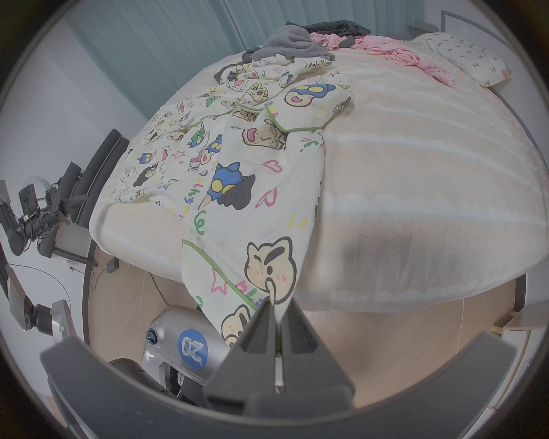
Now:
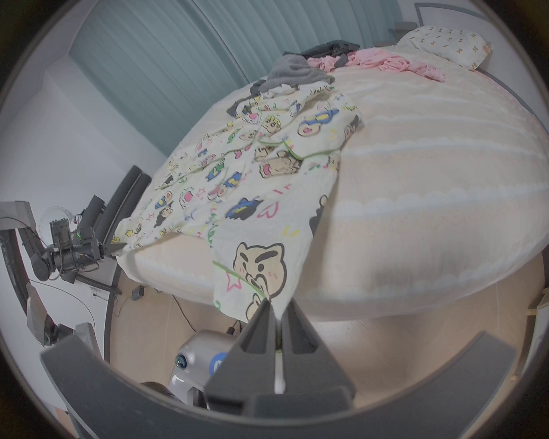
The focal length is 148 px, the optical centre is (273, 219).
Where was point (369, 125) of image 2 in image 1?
[359, 110]
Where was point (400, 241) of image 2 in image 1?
[368, 247]
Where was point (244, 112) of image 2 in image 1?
[229, 79]
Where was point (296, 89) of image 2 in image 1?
[291, 61]
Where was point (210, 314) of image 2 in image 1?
[182, 288]
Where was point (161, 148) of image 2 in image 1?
[144, 112]
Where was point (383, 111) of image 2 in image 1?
[379, 99]
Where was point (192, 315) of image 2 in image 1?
[165, 288]
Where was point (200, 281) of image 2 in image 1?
[160, 261]
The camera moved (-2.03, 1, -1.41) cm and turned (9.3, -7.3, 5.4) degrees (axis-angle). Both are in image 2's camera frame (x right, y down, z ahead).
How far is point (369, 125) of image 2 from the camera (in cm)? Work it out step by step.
Match in image 1: (359, 110)
Lens distortion: too large to triangulate
Estimated depth ≈ 16.8 cm
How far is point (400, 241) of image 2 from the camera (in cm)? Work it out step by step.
Match in image 1: (368, 247)
Lens distortion: too large to triangulate
Estimated depth ≈ 9.8 cm
